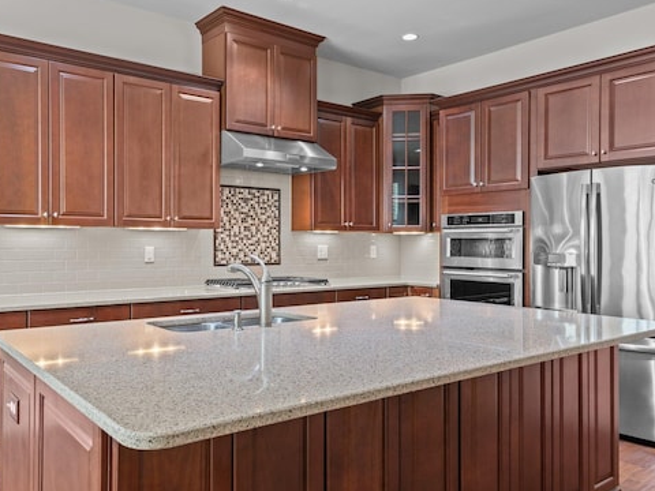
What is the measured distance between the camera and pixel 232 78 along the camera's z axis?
409 cm

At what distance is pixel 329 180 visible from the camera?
493 cm

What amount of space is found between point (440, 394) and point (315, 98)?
3232 millimetres

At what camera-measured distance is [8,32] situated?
351 cm

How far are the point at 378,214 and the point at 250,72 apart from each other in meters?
1.79

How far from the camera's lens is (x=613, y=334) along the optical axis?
2.11 metres

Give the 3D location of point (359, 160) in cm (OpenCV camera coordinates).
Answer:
(29, -77, 513)

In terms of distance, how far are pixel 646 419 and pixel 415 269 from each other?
254 cm

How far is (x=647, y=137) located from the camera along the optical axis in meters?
3.68

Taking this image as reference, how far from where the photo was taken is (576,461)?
2.39 meters

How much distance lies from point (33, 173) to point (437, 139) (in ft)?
11.0

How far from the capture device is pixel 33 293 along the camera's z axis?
3541 millimetres

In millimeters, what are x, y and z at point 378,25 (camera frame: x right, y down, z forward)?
(395, -1717, 4415)

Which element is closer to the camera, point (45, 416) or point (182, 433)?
point (182, 433)

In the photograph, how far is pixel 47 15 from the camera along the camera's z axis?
3662 millimetres

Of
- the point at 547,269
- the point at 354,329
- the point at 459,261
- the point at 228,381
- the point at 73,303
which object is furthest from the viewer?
the point at 459,261

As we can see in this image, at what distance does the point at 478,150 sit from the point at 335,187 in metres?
1.22

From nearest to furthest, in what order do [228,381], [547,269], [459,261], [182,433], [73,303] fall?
[182,433] < [228,381] < [73,303] < [547,269] < [459,261]

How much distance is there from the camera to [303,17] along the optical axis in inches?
166

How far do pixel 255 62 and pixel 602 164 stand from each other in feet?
8.38

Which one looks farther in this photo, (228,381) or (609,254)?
(609,254)

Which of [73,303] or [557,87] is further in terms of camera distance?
[557,87]

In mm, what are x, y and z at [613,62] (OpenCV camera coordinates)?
(1874, -1208, 3817)
